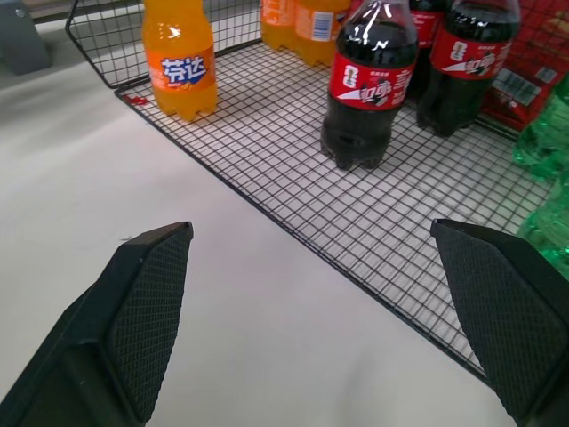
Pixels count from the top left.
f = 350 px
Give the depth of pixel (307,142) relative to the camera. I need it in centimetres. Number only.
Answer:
34.1
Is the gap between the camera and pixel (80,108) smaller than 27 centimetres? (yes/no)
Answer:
no
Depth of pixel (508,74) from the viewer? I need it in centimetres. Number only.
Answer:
38.2
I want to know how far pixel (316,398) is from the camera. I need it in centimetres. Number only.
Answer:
18.7
